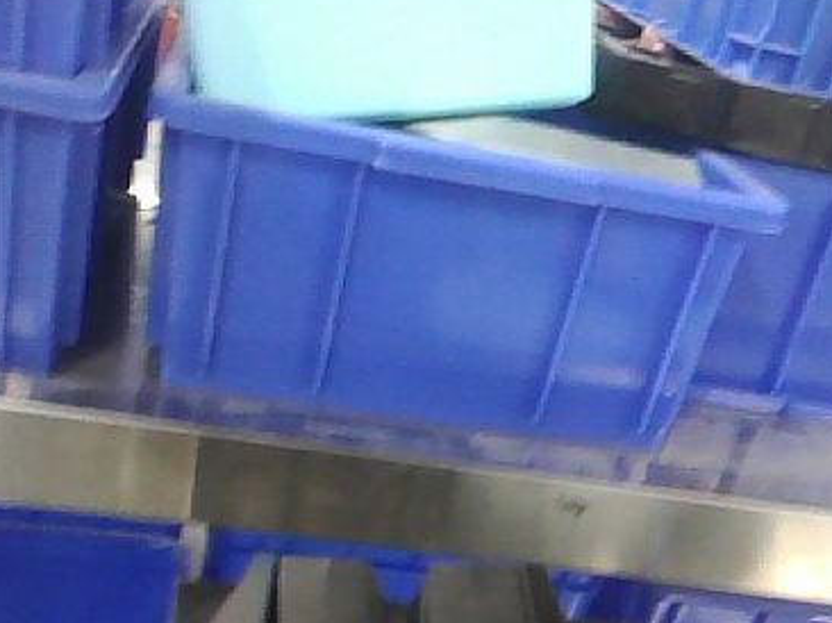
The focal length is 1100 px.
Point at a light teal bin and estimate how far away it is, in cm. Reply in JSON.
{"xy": [389, 12], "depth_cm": 57.6}
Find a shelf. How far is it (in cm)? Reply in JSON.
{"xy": [342, 492], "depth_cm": 60.0}
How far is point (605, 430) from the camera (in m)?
0.664
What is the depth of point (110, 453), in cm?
57.1
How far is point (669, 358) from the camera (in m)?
0.635
